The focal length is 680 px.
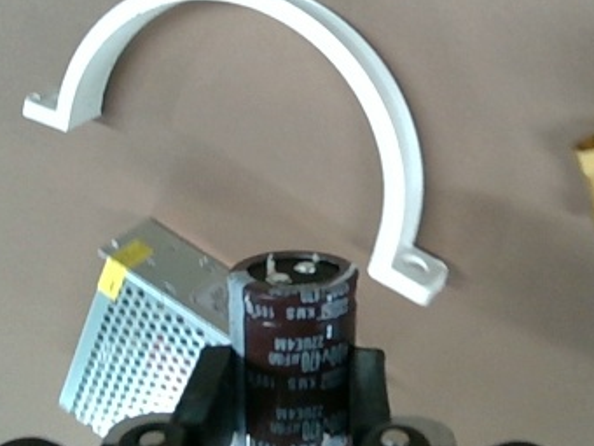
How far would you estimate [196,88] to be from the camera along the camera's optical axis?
0.966ft

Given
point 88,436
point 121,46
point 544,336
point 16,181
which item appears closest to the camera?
point 544,336

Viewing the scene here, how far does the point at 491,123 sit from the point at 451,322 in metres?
0.090

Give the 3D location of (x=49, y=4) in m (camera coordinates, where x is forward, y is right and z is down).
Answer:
(0.308, -0.113, -0.100)

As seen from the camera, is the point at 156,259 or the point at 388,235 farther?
the point at 156,259

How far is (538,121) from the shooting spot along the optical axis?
24.3 cm

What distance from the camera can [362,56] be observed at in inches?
9.55

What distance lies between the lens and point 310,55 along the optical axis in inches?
10.54

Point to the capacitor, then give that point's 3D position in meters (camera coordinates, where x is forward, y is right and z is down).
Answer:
[297, 357], at (0.148, 0.000, 0.028)

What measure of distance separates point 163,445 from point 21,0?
260 millimetres

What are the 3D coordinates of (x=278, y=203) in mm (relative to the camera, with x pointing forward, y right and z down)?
(301, -8, -9)

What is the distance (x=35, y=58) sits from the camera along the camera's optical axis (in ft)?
1.059

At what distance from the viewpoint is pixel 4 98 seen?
341mm

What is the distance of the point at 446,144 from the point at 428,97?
0.020 meters

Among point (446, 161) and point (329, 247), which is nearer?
point (446, 161)

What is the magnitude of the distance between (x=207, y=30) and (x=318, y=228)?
97mm

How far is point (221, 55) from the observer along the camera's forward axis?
0.931ft

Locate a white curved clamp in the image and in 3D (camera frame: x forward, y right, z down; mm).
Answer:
(355, 62), at (237, 21, -57)

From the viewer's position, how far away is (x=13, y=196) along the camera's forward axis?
14.33 inches
